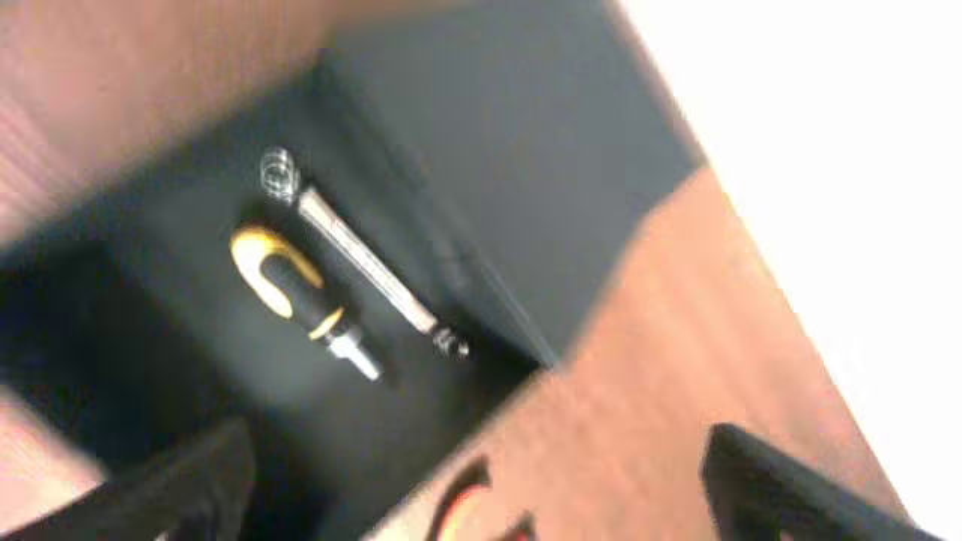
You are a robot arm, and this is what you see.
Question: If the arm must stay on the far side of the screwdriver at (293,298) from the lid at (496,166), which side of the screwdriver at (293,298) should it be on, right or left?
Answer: Left.

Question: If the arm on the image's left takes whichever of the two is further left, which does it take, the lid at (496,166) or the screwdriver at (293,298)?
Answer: The screwdriver.

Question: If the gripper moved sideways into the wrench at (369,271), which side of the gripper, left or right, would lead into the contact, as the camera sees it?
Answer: Left.

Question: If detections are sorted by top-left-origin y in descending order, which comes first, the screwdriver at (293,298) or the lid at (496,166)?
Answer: The screwdriver.

